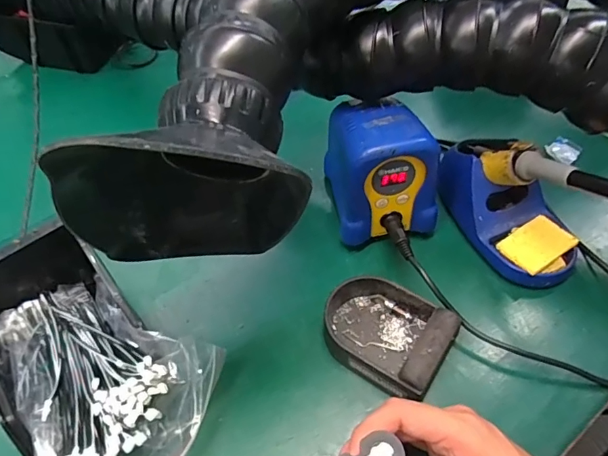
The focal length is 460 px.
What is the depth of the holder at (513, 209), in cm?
42.2
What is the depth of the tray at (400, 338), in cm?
37.8
